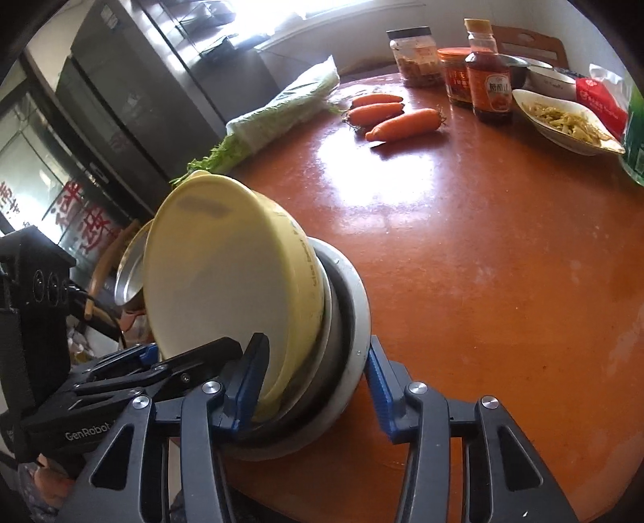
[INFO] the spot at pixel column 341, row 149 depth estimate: 30 centimeters
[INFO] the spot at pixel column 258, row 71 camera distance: 93 centimeters
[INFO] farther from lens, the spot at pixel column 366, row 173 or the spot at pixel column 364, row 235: The spot at pixel column 366, row 173
